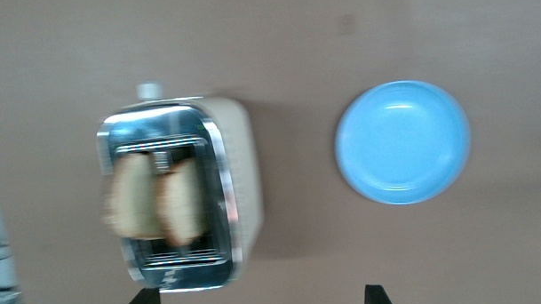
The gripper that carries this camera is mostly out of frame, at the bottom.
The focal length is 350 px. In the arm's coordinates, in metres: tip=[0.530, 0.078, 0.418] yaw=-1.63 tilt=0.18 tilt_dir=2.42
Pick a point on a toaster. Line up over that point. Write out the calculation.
Toaster: at (239, 178)
Spot straight below the gripper: (309, 142)
Gap right in the picture ≈ -0.087 m
Gap up in the picture ≈ -0.025 m
Picture right, in the arm's axes = (cos(yaw), sin(yaw)) = (cos(-1.63), sin(-1.63)) = (-0.059, -0.998)
Picture up, in the arm's axes = (-sin(yaw), cos(yaw)) = (0.998, -0.059)
Move = gap right · picture right + gap up · picture up = -0.087 · (-0.059, -0.998) + (-0.025) · (0.998, -0.059) = (-0.020, 0.088) m
Goal = tip + move = (0.530, 0.078) + (-0.020, 0.088) = (0.510, 0.166) m
Length of the move = √((-0.020)² + 0.088²) = 0.090 m
Lined up to begin with (within 0.02 m)? 0.090 ≥ 0.02, so no
